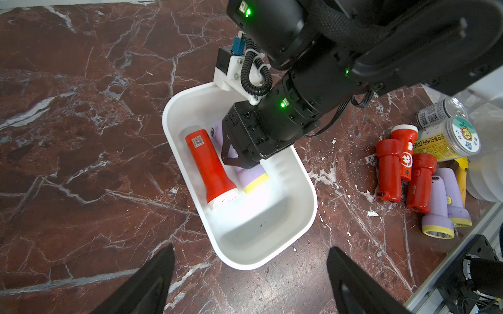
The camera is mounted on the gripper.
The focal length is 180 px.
Operator: lateral offset of the shallow white plastic tray @ 254,227 from the gripper fingers?
Robot: 0.7 cm right
Operator: Before grasping the stubby red flashlight @ 388,149, should you move the gripper right?
Robot: yes
Operator: How far away along the pointing direction is the shallow white plastic tray @ 254,227 from the gripper fingertips?
Robot: around 14.8 cm
Operator: if the hand moves 47 cm straight ahead, does it still fall short of the stubby red flashlight @ 388,149
Robot: no
